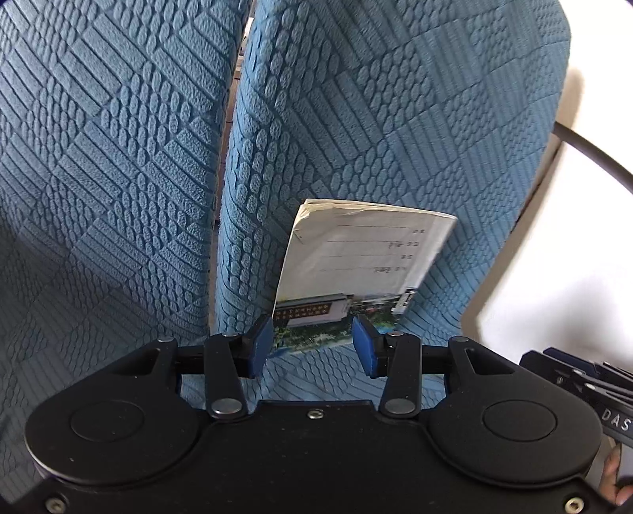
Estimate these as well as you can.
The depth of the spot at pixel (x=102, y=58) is 5.5in.
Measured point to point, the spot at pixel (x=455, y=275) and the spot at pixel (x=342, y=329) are 6.2in apart.
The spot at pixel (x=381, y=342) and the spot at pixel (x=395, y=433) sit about 2.0in from each other.
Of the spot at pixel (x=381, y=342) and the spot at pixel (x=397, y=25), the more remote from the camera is the spot at pixel (x=397, y=25).
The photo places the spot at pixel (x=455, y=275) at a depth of 13.7in.
